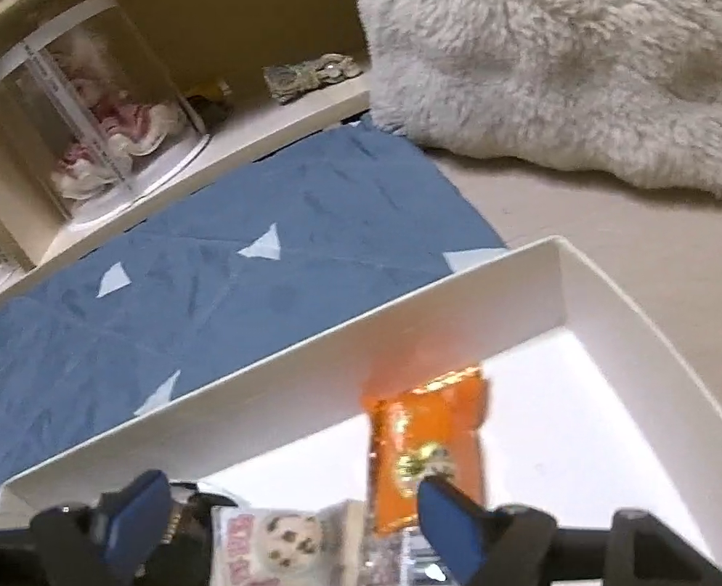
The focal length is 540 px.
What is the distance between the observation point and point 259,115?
0.584 m

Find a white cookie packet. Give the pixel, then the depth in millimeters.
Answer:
(279,556), 182 millimeters

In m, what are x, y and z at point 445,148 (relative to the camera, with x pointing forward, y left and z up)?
(0.402, -0.066, 0.111)

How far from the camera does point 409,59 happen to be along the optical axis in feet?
1.241

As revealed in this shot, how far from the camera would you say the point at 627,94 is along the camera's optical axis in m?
0.284

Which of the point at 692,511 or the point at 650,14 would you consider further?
the point at 650,14

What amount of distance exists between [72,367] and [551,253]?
1.130ft

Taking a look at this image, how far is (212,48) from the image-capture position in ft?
2.196

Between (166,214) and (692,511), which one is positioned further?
(166,214)

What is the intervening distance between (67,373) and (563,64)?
1.344ft

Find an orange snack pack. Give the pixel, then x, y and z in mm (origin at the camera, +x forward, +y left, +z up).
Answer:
(431, 447), at (195, -27, -57)

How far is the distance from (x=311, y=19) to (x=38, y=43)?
1.240ft

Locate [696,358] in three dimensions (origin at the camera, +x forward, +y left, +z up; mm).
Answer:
(227, -165, -26)

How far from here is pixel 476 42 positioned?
12.64 inches

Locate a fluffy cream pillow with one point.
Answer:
(558, 19)

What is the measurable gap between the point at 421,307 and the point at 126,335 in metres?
0.244

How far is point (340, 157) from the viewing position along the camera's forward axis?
1.437ft

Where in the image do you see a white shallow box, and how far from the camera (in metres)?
[653, 331], 0.174 metres

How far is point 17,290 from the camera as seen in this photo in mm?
521

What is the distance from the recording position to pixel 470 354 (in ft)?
0.821

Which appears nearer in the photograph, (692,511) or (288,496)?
(692,511)
